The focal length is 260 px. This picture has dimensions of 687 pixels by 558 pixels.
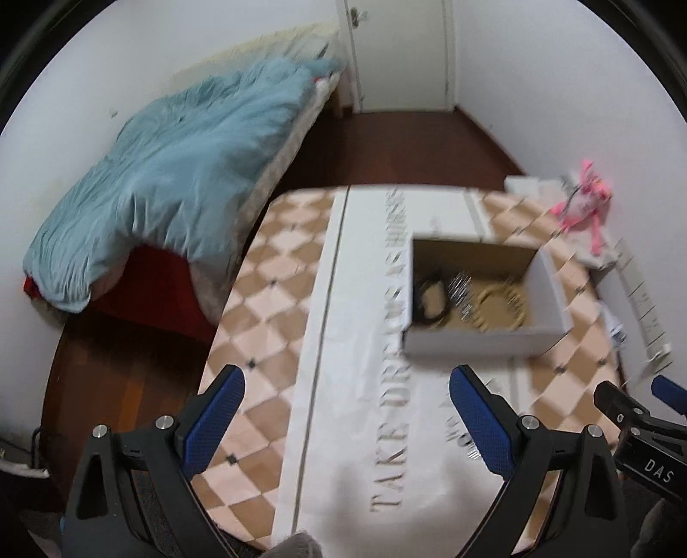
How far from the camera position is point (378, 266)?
1.176ft

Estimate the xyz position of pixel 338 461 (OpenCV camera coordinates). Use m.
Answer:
(-0.007, 0.168, 0.224)

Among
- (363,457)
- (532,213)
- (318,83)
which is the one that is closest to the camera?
(363,457)

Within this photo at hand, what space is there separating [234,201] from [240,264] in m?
0.122

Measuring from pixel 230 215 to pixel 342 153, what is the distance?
131.3cm

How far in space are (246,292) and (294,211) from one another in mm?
183

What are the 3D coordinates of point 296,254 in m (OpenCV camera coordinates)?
(-0.075, -0.057, 0.391)

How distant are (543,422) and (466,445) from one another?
99 mm

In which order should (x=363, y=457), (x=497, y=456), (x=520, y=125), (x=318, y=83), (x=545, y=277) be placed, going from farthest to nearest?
(x=318, y=83) → (x=520, y=125) → (x=545, y=277) → (x=363, y=457) → (x=497, y=456)

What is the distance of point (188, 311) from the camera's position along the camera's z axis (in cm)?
49.8

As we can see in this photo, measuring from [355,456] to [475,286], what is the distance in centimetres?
25.1

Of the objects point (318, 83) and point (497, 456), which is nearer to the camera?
point (497, 456)

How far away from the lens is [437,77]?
5.252 ft

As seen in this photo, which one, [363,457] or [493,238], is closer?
[363,457]

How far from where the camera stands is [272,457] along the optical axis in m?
0.230

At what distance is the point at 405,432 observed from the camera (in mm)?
233

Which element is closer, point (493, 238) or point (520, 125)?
point (493, 238)

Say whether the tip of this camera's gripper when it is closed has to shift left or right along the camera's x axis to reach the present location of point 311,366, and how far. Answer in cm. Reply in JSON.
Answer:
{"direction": "left", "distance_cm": 3.7}

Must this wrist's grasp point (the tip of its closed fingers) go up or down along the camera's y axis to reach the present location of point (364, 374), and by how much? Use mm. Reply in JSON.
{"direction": "down", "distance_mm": 54}

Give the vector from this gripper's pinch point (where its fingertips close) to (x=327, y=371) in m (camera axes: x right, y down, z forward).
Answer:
(-0.019, 0.053, 0.151)

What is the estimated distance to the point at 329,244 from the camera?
1.295ft

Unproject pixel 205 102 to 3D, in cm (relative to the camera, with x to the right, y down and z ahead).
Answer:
(-91.6, -124.5, 121.2)

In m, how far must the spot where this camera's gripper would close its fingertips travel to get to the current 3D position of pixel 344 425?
0.153

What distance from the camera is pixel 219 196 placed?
39.0cm

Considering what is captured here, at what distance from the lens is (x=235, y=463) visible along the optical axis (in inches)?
8.91

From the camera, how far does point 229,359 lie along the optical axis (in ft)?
0.991

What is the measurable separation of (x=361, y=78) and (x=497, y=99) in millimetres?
1179
